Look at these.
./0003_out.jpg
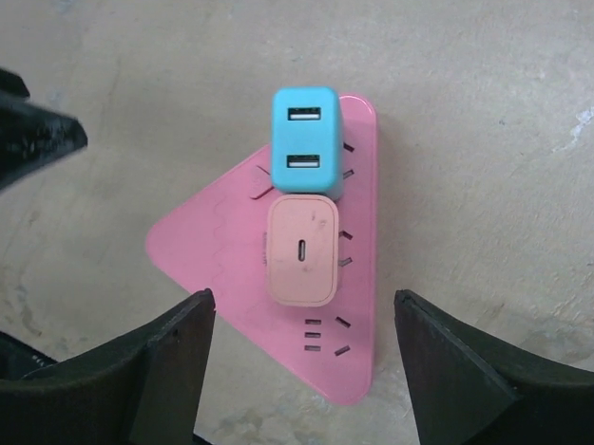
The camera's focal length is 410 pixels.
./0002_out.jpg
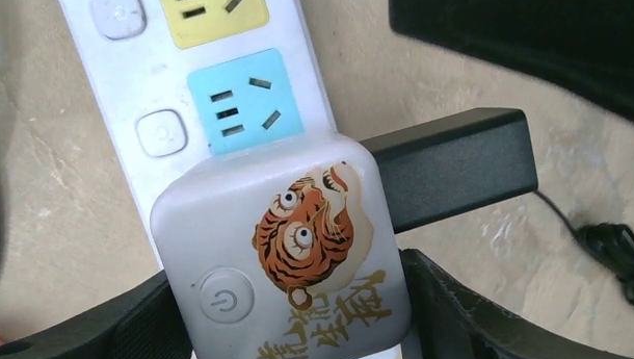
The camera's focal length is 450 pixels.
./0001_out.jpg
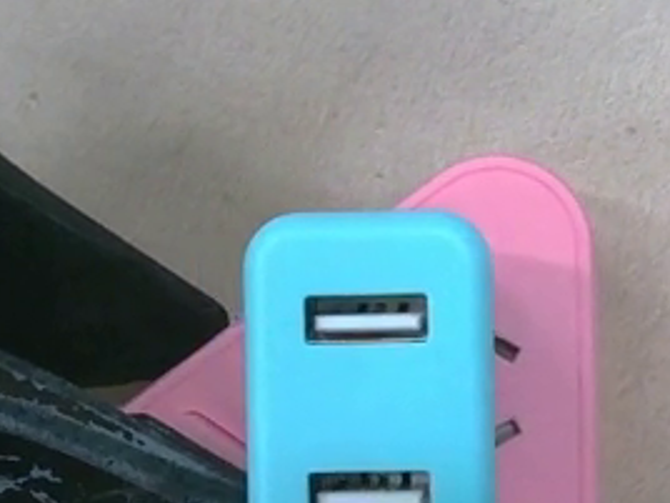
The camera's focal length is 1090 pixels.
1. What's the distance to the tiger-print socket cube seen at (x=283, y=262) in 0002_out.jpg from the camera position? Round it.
10 cm
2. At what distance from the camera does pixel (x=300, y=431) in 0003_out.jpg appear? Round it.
23 cm
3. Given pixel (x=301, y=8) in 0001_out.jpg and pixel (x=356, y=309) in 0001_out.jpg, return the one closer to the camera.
Pixel (x=356, y=309) in 0001_out.jpg
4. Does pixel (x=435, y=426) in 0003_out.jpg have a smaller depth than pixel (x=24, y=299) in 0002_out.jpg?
Yes
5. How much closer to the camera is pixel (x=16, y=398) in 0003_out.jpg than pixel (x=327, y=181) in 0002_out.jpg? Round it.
5 cm
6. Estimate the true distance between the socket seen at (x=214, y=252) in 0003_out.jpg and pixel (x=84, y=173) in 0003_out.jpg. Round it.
15 cm
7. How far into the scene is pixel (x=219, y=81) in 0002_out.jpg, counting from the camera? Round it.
15 cm
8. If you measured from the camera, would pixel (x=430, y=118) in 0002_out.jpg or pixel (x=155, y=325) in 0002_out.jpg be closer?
Pixel (x=155, y=325) in 0002_out.jpg
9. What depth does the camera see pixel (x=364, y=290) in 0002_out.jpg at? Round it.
10 cm
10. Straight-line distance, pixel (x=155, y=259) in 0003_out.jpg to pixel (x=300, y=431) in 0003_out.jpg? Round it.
13 cm
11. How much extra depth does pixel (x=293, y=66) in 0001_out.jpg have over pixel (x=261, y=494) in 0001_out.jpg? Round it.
9 cm
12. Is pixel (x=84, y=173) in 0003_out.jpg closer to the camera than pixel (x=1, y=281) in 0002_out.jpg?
No
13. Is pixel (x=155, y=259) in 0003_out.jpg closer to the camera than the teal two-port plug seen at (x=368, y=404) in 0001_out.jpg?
No
